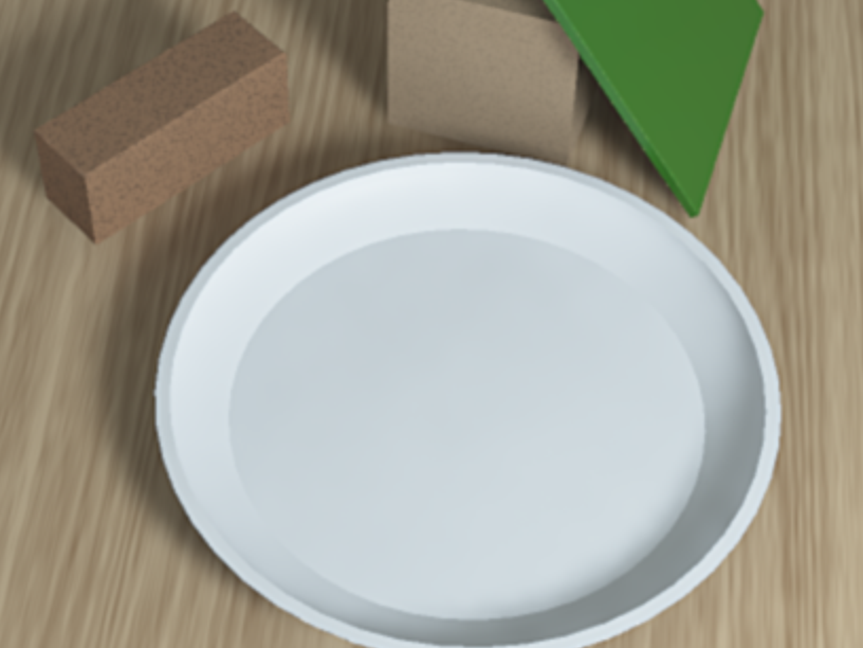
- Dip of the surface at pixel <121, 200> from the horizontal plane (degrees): 90
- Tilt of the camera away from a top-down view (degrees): 38
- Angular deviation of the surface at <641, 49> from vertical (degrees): 34
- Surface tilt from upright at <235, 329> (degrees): 61
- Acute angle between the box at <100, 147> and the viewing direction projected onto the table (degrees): 46
